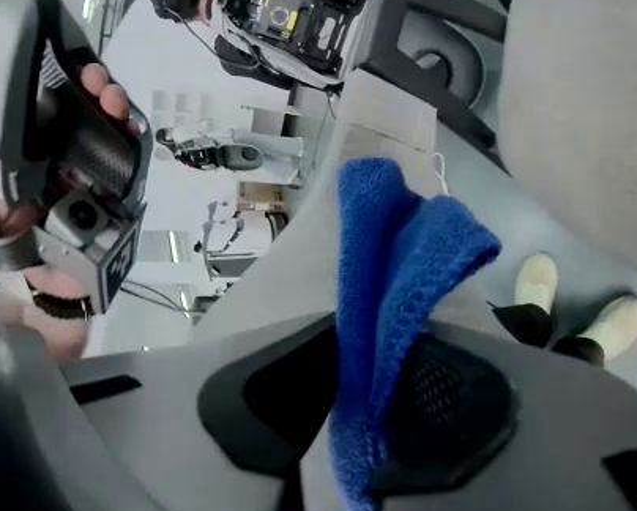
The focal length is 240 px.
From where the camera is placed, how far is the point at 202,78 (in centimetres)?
247.6

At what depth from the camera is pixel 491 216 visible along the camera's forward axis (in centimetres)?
62.2

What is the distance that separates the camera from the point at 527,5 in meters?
0.103

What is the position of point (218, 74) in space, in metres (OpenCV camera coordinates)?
(-1.431, -2.225, 2.505)

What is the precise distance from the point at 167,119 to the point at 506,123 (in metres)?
3.708

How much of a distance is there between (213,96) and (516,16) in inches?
138.11

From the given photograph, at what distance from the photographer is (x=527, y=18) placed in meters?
0.112

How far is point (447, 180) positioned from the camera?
2.543 ft

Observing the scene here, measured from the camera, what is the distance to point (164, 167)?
309.1cm

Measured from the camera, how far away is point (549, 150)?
0.156 meters

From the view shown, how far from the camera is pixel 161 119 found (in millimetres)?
2648

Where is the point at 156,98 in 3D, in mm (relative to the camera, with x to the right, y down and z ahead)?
(-2223, -1855, 2473)

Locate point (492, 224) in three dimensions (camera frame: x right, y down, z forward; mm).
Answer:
(542, -74, 619)

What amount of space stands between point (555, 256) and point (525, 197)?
192mm

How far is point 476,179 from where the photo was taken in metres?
0.658

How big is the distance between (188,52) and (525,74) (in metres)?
3.654

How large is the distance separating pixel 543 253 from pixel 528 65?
21.71 inches

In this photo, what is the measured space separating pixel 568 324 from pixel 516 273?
0.204m
